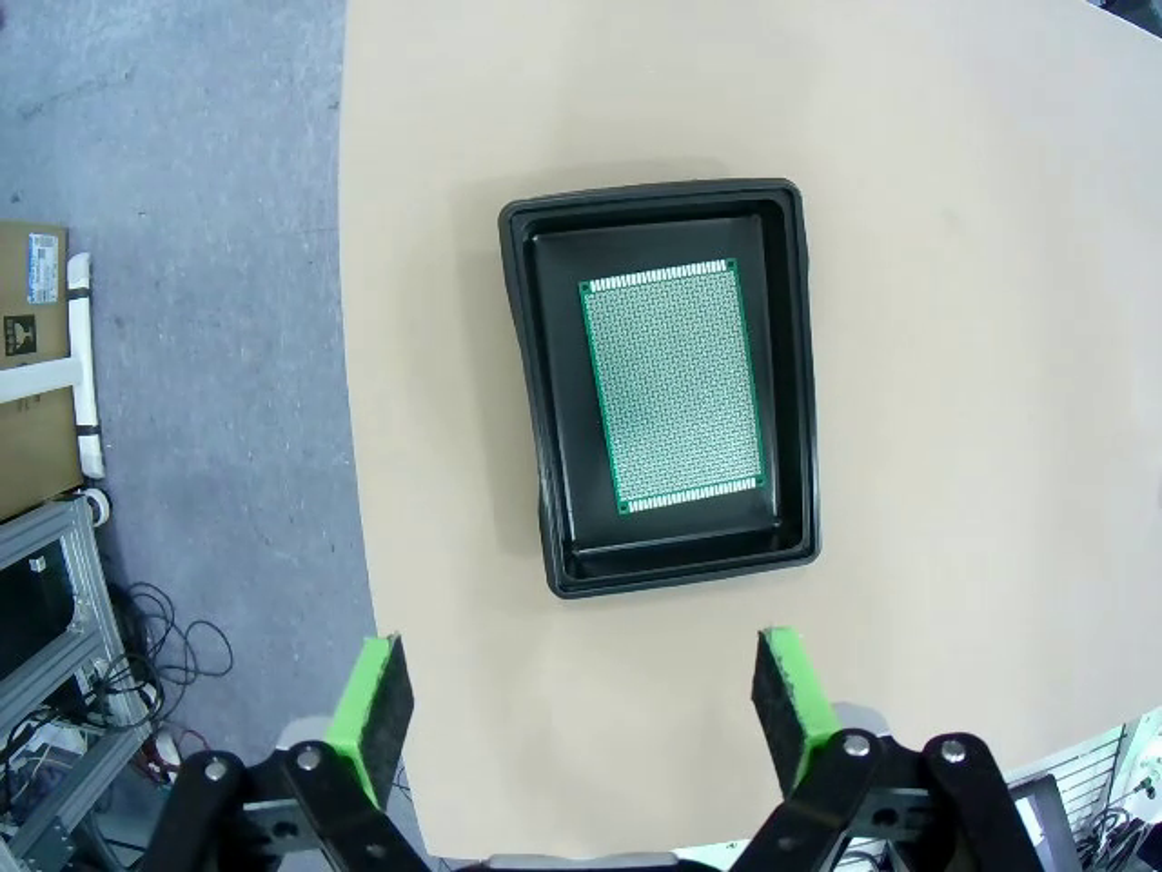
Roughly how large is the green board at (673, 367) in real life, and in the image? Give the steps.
Actual span: about 11.8 cm
Endpoints: (657, 270), (695, 498)
Span in pixels = sqrt((695 - 657)^2 + (498 - 270)^2) = 231 px
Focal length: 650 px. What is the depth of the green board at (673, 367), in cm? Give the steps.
Depth = focal length * actual span / span in pixels = 650 * 11.8 / 231 = 33.2 cm
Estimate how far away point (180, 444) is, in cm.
119.2
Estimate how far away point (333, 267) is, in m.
1.13
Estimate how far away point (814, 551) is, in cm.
31.9
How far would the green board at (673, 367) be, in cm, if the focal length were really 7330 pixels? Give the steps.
Depth = focal length * actual span / span in pixels = 7330 * 11.8 / 231 = 374.4 cm
